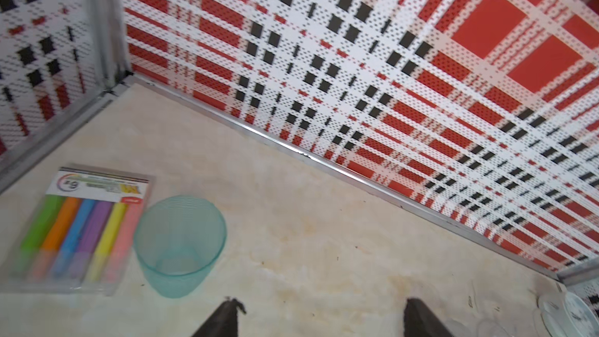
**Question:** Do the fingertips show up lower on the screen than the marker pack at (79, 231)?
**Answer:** yes

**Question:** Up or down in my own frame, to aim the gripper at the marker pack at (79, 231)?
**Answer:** down

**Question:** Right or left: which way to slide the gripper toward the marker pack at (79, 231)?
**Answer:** left

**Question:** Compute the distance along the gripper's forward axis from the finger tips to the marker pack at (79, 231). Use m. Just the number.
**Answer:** 0.174

